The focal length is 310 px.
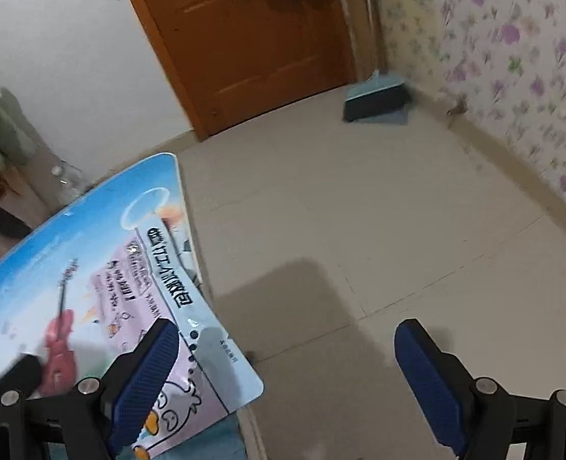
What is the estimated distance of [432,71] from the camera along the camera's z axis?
1019mm

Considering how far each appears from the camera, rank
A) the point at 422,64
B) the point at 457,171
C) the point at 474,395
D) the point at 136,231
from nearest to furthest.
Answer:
the point at 474,395 → the point at 136,231 → the point at 457,171 → the point at 422,64

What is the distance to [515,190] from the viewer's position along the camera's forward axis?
2.605ft

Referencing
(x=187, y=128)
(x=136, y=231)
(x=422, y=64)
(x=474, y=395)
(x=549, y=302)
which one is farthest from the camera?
(x=187, y=128)

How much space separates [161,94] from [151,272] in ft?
4.695

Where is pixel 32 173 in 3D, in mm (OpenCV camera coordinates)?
(-1390, -318, 1286)

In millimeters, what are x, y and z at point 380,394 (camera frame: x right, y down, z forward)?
(209, 350, 572)

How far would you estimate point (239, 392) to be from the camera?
117 millimetres

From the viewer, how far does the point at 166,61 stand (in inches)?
47.52

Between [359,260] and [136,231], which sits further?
[359,260]

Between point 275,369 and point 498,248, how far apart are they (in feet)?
2.195

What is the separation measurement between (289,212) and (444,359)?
0.938 meters

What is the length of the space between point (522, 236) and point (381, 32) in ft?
3.496

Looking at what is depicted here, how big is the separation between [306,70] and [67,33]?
120.8cm

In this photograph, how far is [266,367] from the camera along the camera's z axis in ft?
2.258

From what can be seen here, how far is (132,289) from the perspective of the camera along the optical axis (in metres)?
0.169

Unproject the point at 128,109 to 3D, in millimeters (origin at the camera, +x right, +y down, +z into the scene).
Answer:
(-762, -595, 1308)

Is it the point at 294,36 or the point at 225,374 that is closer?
the point at 225,374

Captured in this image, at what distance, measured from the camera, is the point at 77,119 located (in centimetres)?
122.8

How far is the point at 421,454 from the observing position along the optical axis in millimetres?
456

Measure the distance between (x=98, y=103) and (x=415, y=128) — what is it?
4.766 feet

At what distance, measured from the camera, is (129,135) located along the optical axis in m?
1.399

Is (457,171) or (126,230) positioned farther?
(457,171)
